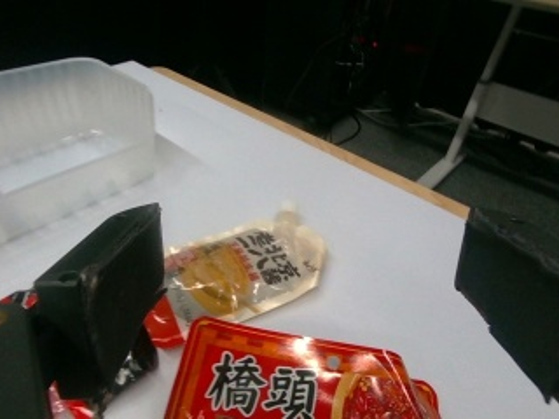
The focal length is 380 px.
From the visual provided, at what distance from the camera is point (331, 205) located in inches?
15.92

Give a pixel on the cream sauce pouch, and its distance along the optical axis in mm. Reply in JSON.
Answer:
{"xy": [240, 269], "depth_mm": 302}

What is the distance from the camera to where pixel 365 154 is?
1702 millimetres

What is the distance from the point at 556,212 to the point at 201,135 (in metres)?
1.58

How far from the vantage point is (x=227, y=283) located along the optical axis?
290 millimetres

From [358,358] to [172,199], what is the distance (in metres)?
0.24

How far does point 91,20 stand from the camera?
113.4 centimetres

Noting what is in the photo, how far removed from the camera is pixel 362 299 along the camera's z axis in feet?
1.03

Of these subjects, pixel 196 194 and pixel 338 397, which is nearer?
pixel 338 397

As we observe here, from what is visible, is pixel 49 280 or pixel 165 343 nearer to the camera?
pixel 49 280

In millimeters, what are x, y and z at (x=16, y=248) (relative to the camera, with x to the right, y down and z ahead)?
(-225, 34, 318)

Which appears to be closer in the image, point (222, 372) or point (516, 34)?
point (222, 372)

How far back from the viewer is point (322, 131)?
1.81m

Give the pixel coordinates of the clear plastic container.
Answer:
[14, 149]

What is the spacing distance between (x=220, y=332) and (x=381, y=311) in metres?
0.14

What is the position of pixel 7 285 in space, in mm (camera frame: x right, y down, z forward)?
(-212, 59, 290)

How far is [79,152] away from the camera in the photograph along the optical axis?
43.6cm

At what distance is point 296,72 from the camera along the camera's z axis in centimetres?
158.0

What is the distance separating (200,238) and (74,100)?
24.2 centimetres
